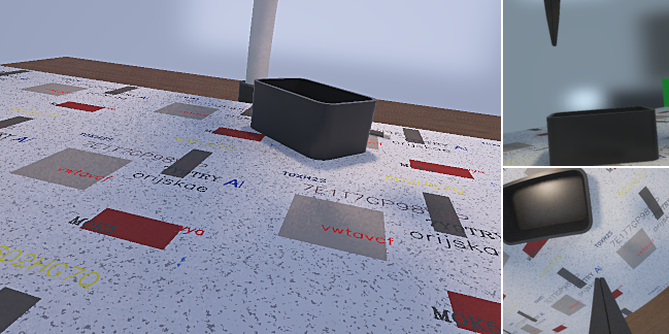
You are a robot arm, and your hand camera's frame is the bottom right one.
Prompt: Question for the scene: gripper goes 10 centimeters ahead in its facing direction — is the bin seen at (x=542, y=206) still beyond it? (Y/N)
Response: Y

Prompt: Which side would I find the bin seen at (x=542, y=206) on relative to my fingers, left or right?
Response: Left

